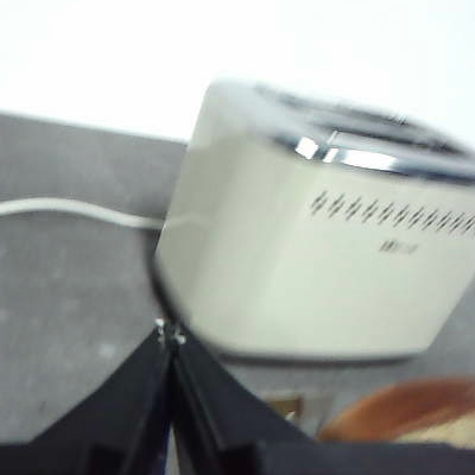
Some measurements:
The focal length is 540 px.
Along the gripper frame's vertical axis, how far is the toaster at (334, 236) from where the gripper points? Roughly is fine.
down by 6 centimeters
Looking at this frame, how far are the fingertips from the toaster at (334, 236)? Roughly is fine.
25 centimeters
